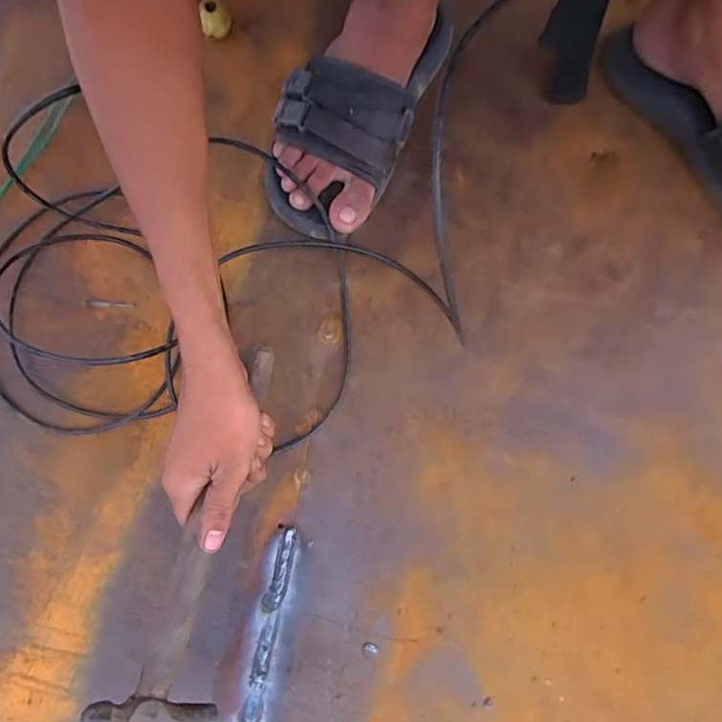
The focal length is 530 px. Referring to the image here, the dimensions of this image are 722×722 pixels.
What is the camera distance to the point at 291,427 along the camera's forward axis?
1.510ft

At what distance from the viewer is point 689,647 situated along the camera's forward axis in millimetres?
441

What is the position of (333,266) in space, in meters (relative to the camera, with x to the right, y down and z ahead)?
(-0.029, -0.084, 0.506)

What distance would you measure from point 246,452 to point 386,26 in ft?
1.17

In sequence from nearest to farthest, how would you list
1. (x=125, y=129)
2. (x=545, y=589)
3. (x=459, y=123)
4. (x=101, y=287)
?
1. (x=125, y=129)
2. (x=545, y=589)
3. (x=101, y=287)
4. (x=459, y=123)

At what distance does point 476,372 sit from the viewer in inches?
19.39

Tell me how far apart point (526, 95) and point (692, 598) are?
484 mm

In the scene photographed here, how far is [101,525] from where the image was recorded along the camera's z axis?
42.5 cm

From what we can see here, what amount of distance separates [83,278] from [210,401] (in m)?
0.24

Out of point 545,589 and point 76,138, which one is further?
point 76,138

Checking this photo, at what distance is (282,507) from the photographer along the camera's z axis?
44.2 cm

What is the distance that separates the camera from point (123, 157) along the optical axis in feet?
1.06

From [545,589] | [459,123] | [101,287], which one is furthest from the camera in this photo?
[459,123]

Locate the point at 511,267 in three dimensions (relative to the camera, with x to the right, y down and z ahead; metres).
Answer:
(0.133, -0.081, 0.517)

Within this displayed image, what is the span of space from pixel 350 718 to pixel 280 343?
1.054 ft

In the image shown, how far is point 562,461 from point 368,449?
169 mm

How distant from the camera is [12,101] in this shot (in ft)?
1.77

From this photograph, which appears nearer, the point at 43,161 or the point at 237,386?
the point at 237,386

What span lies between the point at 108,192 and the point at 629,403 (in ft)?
1.71

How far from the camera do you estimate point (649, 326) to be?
1.679 feet

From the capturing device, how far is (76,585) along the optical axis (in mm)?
411

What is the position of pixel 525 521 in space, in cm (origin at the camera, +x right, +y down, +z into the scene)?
(13.9, 14.1, 46.0)

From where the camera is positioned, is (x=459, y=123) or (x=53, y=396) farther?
(x=459, y=123)
